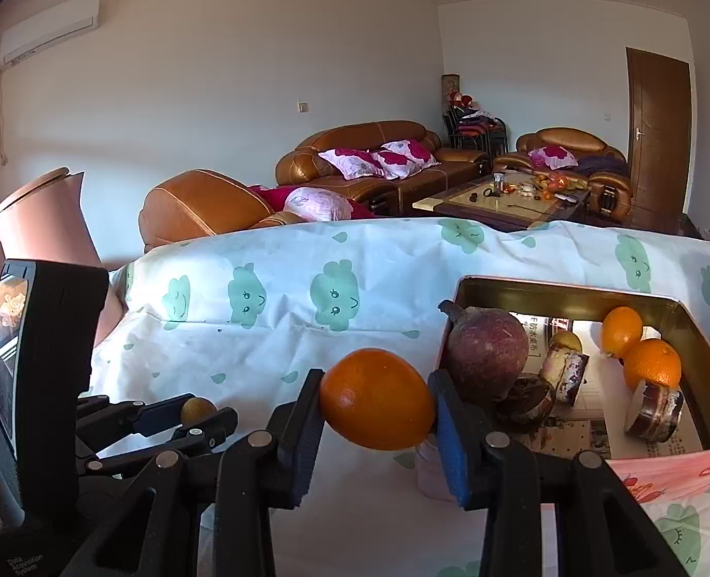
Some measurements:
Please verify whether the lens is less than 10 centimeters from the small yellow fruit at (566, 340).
no
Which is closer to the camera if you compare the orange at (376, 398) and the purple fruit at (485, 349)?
the orange
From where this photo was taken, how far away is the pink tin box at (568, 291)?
20.1 centimeters
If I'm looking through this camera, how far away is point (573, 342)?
17.8 centimeters
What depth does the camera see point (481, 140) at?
339.5 centimeters
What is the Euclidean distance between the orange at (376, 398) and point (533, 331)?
18.3 centimeters
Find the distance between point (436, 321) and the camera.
25.7 centimeters
